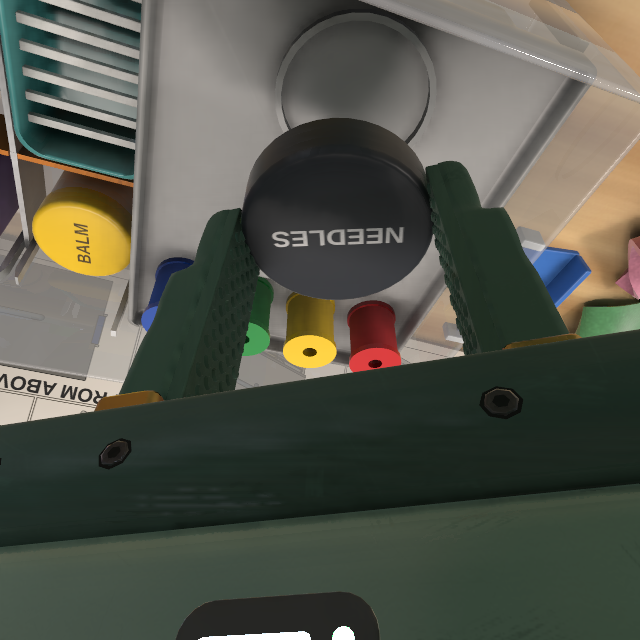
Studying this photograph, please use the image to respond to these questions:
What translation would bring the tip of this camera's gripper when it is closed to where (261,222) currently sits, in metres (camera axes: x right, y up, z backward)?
(-0.021, -0.004, 0.010)

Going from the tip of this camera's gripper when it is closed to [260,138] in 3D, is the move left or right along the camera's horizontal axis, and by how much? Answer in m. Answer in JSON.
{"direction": "left", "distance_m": 0.030}

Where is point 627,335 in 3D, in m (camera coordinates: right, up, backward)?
(0.038, -0.002, -0.062)

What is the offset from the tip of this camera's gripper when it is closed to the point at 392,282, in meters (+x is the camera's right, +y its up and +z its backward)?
(0.017, -0.019, -0.007)

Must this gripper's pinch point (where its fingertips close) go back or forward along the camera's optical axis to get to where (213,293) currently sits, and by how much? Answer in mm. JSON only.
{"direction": "back", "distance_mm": 33}

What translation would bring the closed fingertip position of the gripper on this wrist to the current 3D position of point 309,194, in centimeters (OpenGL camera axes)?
(-0.8, 0.2, 1.7)

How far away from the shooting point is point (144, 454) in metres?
0.07

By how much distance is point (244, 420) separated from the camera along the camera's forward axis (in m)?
0.07

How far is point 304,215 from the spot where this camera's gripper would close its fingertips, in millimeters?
15

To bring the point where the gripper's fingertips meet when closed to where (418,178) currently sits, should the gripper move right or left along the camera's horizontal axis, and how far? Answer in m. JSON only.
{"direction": "right", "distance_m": 0.020}

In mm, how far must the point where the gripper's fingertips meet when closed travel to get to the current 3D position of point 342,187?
19

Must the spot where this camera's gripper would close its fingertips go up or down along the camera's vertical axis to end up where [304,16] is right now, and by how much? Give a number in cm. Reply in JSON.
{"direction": "up", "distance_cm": 7.5}

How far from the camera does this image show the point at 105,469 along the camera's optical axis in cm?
6.6

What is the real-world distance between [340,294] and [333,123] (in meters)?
0.05

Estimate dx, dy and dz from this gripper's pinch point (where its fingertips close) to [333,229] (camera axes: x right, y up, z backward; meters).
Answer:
(-0.001, -0.005, 0.008)

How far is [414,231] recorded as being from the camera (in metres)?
0.14

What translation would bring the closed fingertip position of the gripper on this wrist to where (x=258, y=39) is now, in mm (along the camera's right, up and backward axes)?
(-27, 70, -31)

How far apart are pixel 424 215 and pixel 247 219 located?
0.05m

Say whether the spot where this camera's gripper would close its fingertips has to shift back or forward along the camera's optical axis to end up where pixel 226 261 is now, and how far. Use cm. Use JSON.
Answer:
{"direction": "back", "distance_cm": 2.1}

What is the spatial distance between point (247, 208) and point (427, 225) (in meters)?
0.05
